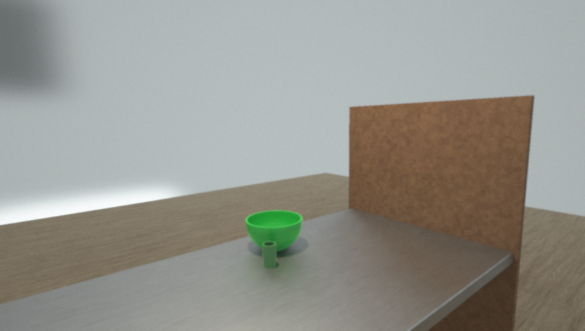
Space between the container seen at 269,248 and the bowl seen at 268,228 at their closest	2.0cm
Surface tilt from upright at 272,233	4°
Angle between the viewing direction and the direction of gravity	82°
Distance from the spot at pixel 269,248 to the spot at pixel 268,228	5.9cm
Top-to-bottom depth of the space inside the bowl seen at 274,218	7.7cm
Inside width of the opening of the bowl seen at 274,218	14.2cm
